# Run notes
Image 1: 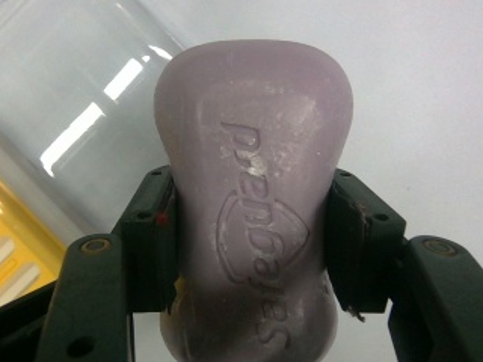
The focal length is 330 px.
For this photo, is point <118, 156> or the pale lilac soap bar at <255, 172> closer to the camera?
The pale lilac soap bar at <255, 172>.
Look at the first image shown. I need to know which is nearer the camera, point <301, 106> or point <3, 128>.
Point <301, 106>.
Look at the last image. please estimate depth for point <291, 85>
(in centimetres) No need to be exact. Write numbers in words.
Eight centimetres.
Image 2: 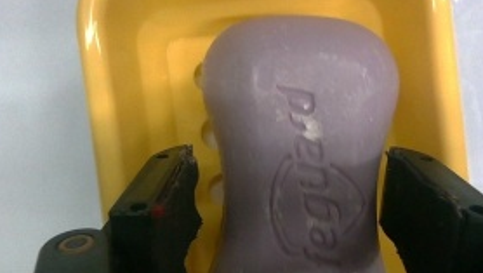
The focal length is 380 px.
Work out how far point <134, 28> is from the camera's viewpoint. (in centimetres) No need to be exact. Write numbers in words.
Ten centimetres.
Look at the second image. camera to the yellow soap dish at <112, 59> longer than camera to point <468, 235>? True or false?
True.
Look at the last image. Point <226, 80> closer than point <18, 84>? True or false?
True.
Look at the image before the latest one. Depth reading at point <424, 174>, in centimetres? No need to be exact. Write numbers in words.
Seventeen centimetres.
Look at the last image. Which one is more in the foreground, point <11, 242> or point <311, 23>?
Point <311, 23>.
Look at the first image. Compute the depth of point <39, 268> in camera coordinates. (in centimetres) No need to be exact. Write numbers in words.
Fifteen centimetres.
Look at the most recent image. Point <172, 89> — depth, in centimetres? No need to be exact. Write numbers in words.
Eleven centimetres.
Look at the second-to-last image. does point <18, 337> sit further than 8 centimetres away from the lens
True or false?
False.
